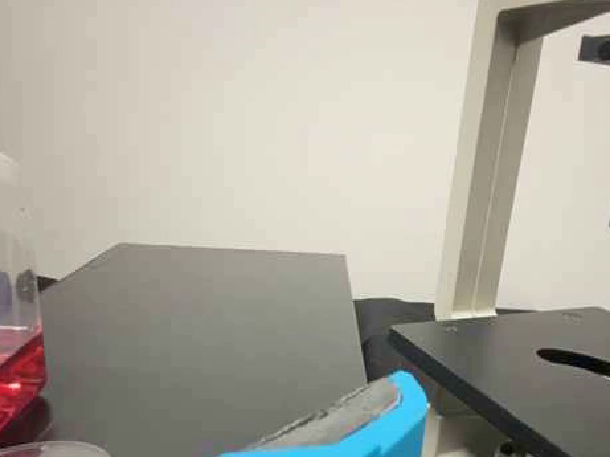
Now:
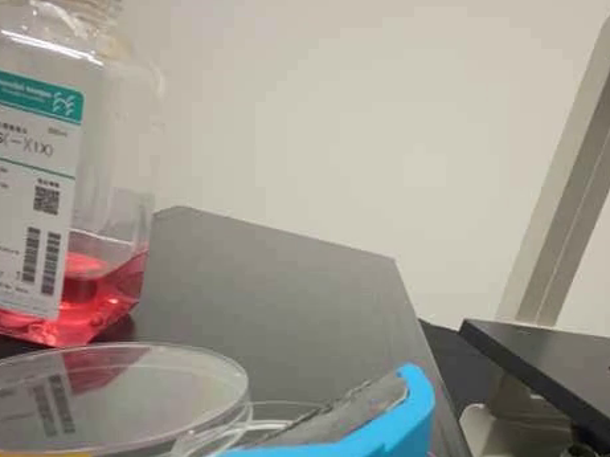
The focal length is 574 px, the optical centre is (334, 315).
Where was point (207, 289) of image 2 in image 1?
[131, 343]
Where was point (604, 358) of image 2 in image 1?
[535, 340]
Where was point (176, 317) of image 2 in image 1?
[92, 385]
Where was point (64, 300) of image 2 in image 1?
out of view
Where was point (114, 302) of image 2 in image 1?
[16, 388]
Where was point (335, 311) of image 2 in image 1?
[268, 338]
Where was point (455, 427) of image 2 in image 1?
hidden
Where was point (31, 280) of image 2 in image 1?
out of view
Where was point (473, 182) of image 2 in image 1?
[425, 154]
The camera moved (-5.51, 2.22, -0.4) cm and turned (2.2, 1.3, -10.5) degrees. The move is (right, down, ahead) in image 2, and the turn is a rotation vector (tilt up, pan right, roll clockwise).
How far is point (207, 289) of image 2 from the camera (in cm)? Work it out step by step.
In image 1: (131, 343)
Lens distortion: small
With the camera's turn undone = (131, 343) rotated by (-2.2, -1.3, 10.5) degrees = (112, 326)
Parallax in x = 112 - 207 = -95 px
Pixels from centre = 112 - 334 = -222 px
Depth = (focal length * move right - pixels from centre * move ahead) / parallax = (574 * (-5.51) - (-222) * (-0.4)) / (-95) = (-3162.74 - 88.8) / (-95) = -3251.54 / (-95) = 34.2 cm
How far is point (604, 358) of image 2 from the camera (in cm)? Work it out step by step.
In image 1: (535, 340)
Lens distortion: small
With the camera's turn undone = (535, 340) rotated by (-2.2, -1.3, 10.5) degrees = (511, 397)
Parallax in x = 511 - 604 = -93 px
Pixels from centre = 511 - 334 = 177 px
Depth = (focal length * move right - pixels from centre * move ahead) / parallax = (574 * (-5.51) - 177 * (-0.4)) / (-93) = (-3162.74 - (-70.8)) / (-93) = -3091.94 / (-93) = 33.2 cm
